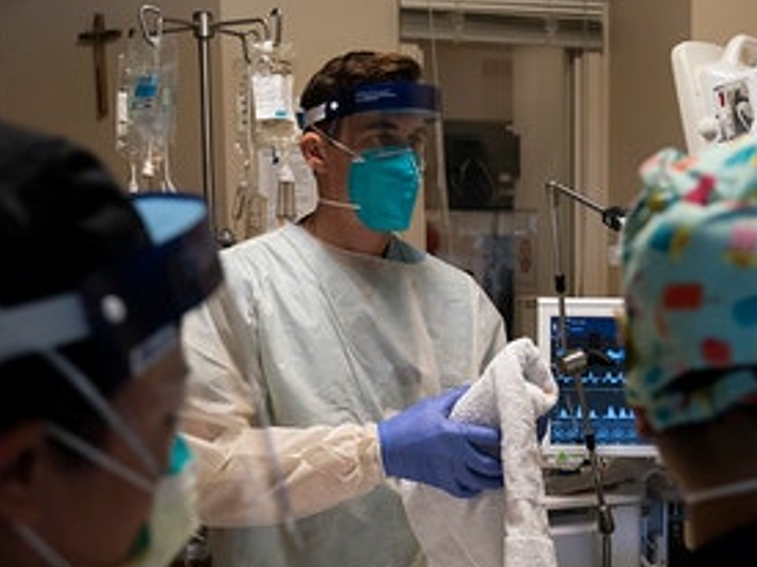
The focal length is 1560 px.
The iv bag located at column 268, row 138 sits 233 centimetres from the camera.
The iv bag located at column 268, row 138 and the white n95 mask located at column 144, row 554 sit about 151 centimetres from each other.
The length of the iv bag located at column 268, row 138 is about 28 centimetres.
